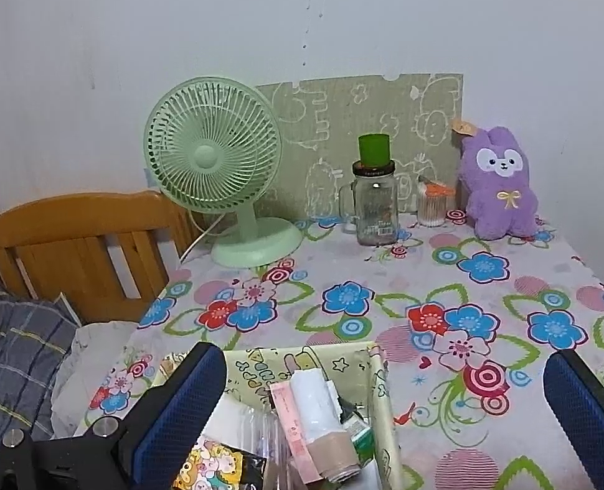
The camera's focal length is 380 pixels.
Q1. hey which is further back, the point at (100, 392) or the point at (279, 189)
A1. the point at (279, 189)

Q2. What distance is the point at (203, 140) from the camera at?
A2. 525mm

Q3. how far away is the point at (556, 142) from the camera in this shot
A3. 658mm

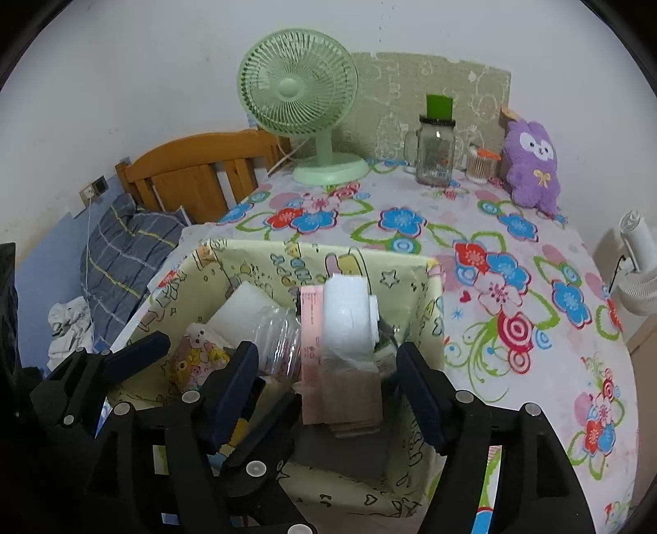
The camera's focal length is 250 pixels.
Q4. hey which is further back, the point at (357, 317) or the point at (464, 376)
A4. the point at (464, 376)

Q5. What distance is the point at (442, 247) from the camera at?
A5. 319mm

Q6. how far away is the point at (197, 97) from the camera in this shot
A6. 563mm

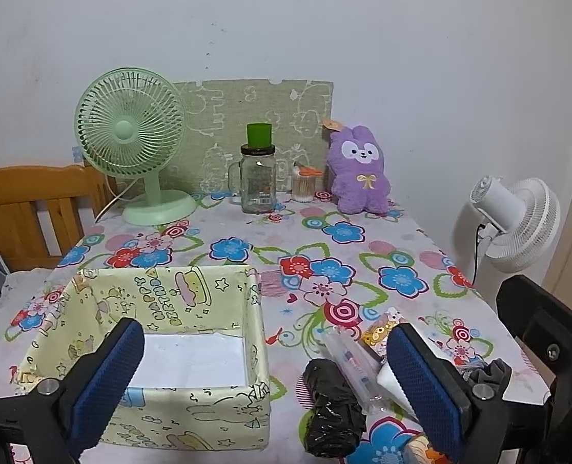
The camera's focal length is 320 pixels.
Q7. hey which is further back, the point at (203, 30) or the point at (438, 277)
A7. the point at (203, 30)

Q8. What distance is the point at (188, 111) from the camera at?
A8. 702mm

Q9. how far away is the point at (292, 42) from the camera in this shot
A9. 653mm

